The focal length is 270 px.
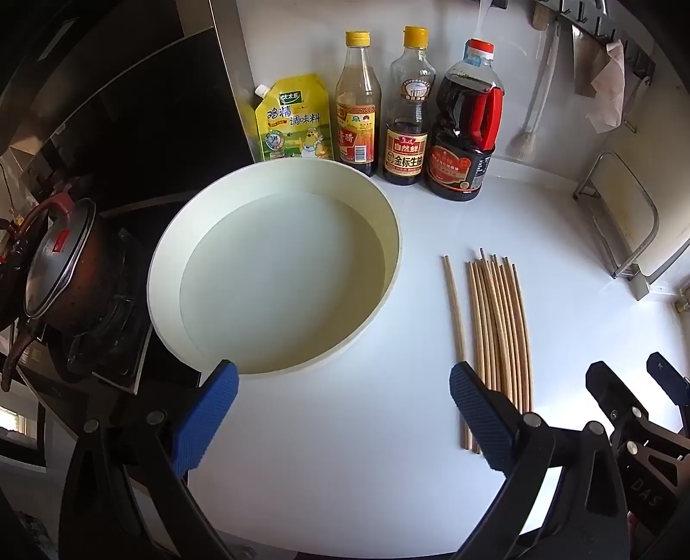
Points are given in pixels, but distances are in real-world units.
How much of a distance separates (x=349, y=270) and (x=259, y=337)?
0.410ft

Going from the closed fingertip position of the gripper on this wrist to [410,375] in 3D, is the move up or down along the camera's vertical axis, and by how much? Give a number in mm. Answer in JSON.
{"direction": "down", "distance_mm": 56}

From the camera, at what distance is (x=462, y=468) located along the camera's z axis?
0.207m

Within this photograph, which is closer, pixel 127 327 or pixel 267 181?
pixel 127 327

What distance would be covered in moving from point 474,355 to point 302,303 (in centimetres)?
20.2

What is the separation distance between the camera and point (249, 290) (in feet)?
0.963

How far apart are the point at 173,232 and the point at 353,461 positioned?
1.123 feet

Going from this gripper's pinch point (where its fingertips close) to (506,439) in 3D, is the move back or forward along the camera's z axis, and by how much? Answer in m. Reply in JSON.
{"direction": "back", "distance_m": 0.072}

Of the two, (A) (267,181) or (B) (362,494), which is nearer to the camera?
(B) (362,494)

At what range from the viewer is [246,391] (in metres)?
0.258

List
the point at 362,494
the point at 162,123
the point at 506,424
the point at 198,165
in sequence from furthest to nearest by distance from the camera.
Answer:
the point at 198,165 > the point at 162,123 > the point at 362,494 > the point at 506,424

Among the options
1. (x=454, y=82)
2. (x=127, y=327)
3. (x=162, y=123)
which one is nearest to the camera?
(x=454, y=82)

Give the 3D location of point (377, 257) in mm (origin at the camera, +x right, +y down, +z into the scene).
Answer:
(39, -37, 307)

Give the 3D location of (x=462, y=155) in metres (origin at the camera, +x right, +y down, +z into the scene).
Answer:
(0.166, -0.187, 0.311)

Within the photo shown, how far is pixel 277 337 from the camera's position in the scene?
26.4cm

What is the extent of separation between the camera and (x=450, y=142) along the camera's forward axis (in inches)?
12.11

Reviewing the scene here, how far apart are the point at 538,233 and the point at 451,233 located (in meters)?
0.175

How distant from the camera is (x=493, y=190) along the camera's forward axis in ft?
1.322

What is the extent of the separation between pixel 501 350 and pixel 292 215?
0.316 metres

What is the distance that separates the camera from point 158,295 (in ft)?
0.814

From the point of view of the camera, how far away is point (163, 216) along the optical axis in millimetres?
418

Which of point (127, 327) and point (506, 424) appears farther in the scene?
point (127, 327)

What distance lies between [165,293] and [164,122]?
0.286m

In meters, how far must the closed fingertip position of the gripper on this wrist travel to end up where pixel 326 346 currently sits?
0.128

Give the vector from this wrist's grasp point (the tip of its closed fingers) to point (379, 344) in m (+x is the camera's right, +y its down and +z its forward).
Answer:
(0.038, 0.025, 0.150)

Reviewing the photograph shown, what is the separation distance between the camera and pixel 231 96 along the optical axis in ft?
0.894

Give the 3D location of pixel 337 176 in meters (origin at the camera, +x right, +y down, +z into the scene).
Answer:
(-0.009, -0.148, 0.325)
